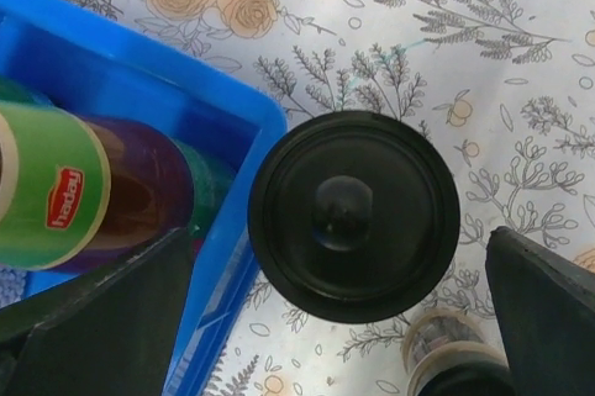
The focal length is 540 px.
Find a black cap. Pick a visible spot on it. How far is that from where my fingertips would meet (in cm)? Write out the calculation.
Where the fingertips would meet: at (336, 235), depth ~ 14.9 cm
Black cap: at (354, 195), depth ~ 11.5 cm
Forward = object depth - fingertip depth = 11.5 - 14.9 = -3.4 cm
Right of the fingertips ~ 0.4 cm
Down from the fingertips ~ -1.3 cm
Straight-line distance = sqrt(forward**2 + right**2 + down**2) = sqrt((-3.4)**2 + 0.4**2 + (-1.3)**2) = 3.7 cm
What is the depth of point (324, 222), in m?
0.12
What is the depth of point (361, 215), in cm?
11.4
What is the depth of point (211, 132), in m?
0.26
